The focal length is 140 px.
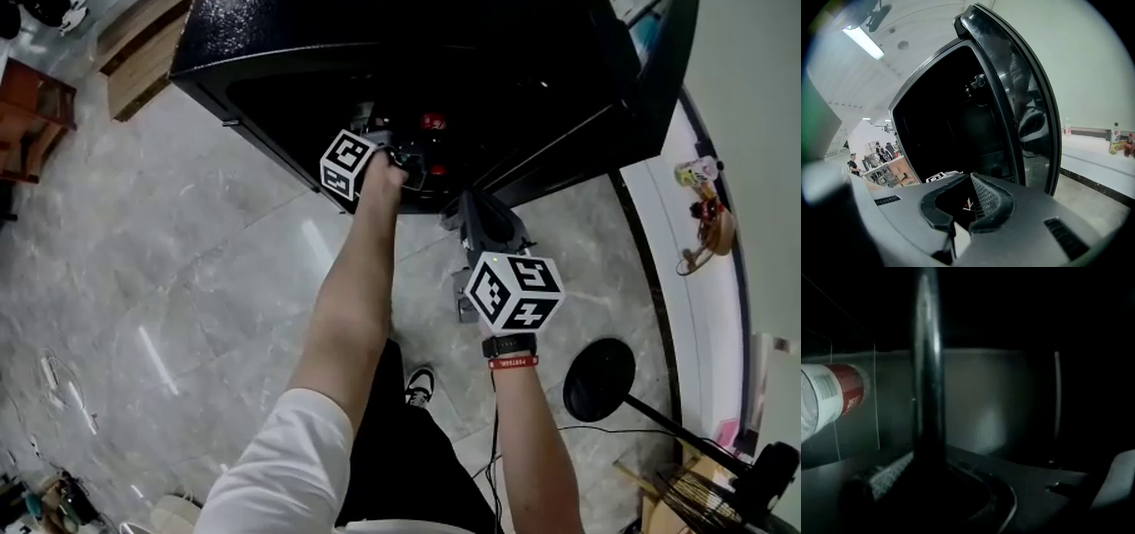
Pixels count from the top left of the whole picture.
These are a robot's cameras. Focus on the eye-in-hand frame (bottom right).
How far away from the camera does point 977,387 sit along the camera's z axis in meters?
0.296

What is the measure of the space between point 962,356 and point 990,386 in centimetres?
8.6

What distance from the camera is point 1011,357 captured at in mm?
312

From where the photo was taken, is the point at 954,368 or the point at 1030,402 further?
the point at 1030,402

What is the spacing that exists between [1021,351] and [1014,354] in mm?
20

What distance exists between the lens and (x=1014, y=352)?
31.4 cm

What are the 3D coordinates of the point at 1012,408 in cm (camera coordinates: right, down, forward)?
(9.8, 1.9, 33.1)

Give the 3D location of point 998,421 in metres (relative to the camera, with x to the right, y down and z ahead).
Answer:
(0.068, 0.046, 0.326)

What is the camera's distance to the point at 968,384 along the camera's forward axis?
0.289m

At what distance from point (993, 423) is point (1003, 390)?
7.3cm

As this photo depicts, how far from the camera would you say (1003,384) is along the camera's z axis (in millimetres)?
314

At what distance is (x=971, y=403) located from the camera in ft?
0.976

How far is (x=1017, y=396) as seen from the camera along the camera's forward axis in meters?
0.330

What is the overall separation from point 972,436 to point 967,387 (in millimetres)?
105

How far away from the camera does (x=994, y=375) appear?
0.305m

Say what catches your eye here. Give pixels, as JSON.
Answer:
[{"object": "red label", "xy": [850, 388]}]
